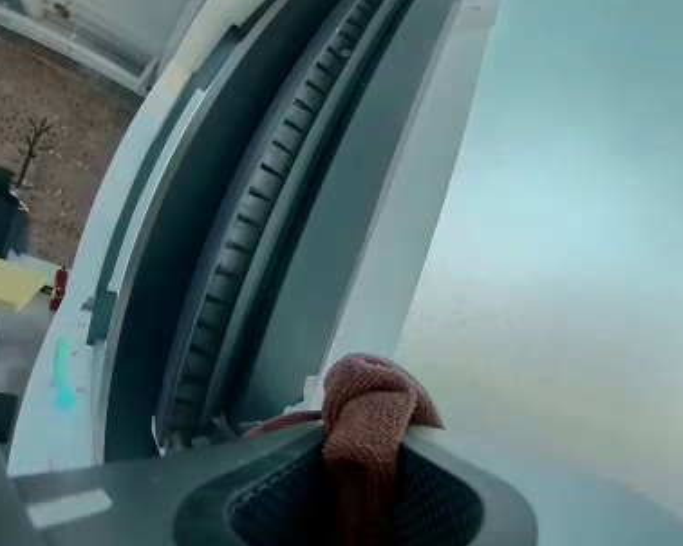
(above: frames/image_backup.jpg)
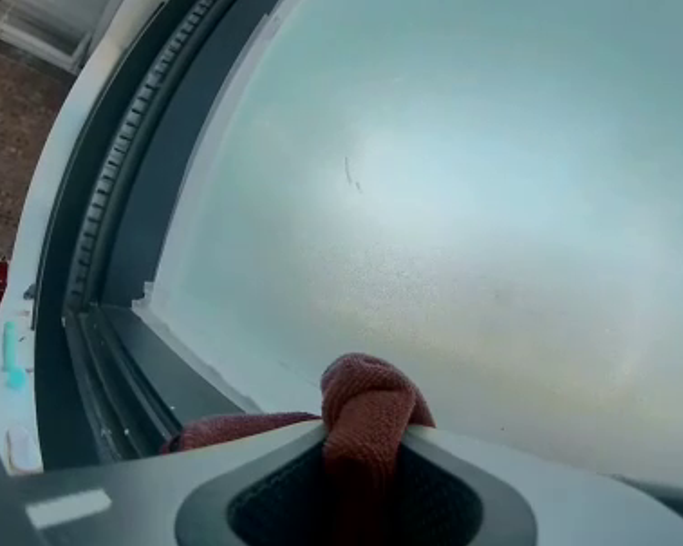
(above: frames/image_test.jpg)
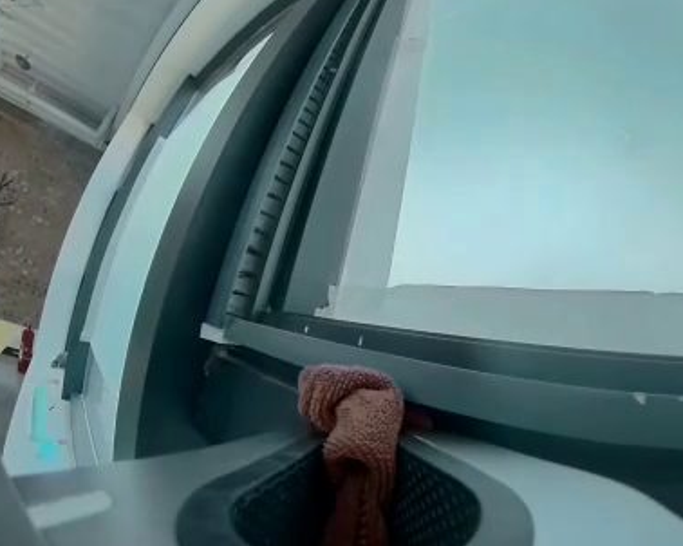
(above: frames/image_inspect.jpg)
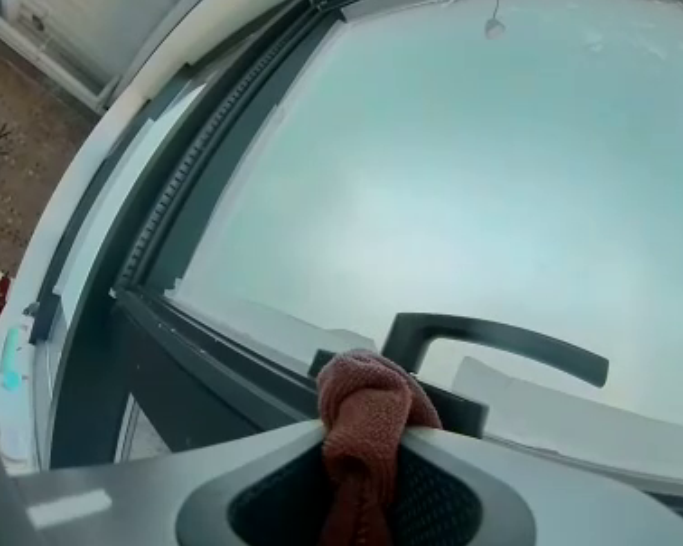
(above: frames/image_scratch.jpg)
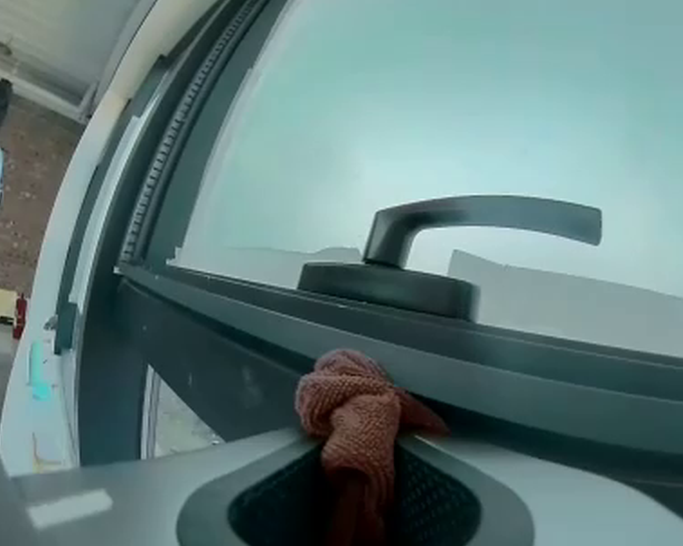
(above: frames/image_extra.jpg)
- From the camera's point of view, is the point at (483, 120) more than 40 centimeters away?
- no
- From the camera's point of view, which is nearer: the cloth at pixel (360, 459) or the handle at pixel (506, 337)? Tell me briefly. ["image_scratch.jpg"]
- The cloth is nearer the lens.
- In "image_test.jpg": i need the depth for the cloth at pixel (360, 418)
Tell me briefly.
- It's about 8.4 centimeters away.
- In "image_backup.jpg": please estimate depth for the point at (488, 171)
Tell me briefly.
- The depth is 14.1 centimeters.
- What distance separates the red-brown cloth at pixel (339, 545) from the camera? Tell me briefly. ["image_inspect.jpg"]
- About 6.7 centimeters.
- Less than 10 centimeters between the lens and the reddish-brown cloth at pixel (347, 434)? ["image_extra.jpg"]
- yes
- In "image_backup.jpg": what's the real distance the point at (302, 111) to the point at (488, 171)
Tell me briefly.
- It comes to 11.1 centimeters.
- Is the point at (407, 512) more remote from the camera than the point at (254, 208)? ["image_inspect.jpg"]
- no
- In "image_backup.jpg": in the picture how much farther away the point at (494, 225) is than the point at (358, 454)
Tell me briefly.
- Just about 5.7 centimeters.
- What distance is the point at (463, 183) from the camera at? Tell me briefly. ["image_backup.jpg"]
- The camera is 14.9 centimeters from the point at (463, 183).
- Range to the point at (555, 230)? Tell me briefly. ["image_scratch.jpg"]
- That's 16.9 centimeters.
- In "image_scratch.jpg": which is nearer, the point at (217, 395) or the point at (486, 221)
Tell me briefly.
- That's the point at (217, 395).
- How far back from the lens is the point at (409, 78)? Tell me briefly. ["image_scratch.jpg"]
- It's roughly 33.5 centimeters from the lens.
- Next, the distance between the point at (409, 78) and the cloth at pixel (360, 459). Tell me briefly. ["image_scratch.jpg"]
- Around 43.2 centimeters, point to point.
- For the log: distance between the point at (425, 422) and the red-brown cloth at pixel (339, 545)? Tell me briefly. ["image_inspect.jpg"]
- roughly 5.3 centimeters
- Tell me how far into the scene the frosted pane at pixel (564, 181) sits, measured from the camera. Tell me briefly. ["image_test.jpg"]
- 9.5 centimeters.
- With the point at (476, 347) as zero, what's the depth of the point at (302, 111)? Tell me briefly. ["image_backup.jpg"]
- Approximately 2.7 centimeters.
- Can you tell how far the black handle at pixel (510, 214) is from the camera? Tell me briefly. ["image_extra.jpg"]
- Around 11.5 centimeters.
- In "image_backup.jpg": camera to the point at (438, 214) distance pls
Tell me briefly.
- 15.4 centimeters or so.
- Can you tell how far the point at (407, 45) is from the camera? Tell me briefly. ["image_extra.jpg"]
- Roughly 24.7 centimeters.
